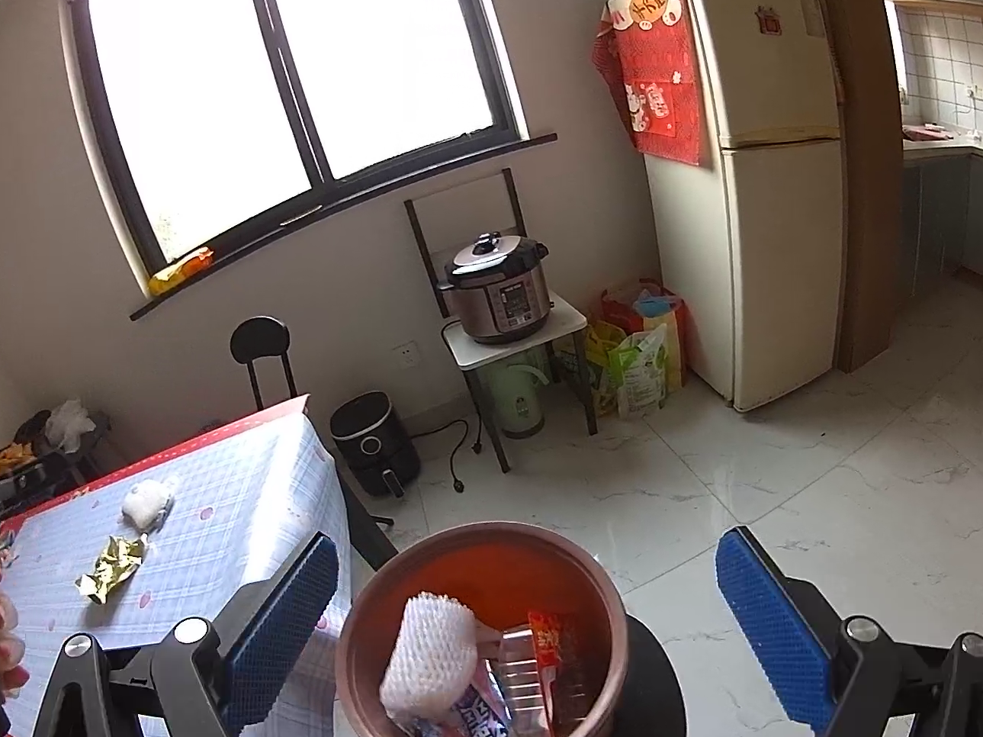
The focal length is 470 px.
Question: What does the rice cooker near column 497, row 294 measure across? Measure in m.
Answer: roughly 0.29 m

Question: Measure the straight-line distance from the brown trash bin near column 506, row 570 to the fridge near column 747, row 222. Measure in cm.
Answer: roughly 108 cm

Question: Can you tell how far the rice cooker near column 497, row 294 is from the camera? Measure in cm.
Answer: roughly 122 cm

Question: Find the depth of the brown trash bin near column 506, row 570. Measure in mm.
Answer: roughly 455 mm

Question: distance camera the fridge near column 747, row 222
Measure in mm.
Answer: roughly 1079 mm

